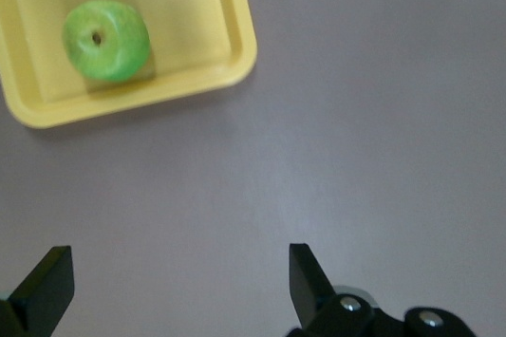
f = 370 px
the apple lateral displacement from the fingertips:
76 mm left
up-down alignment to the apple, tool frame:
112 mm up
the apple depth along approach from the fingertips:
172 mm
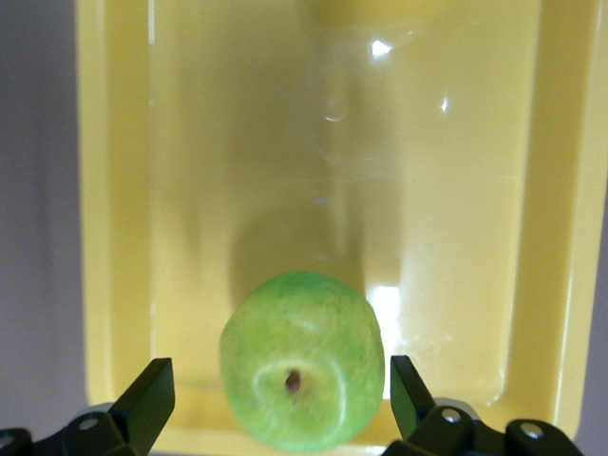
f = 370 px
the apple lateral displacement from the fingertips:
9 mm right
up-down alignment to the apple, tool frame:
14 mm up
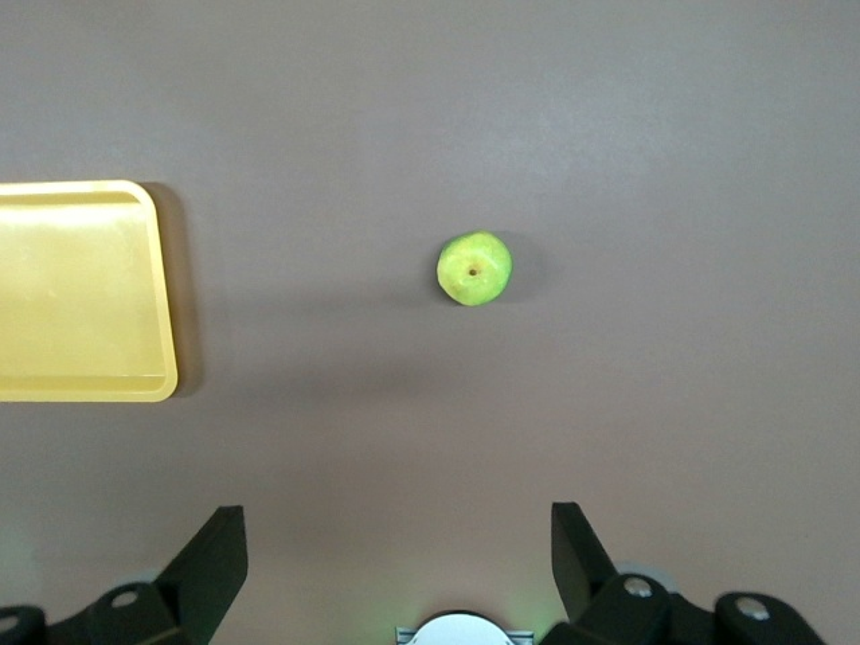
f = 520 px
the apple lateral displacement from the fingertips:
57 mm right
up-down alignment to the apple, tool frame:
77 mm up
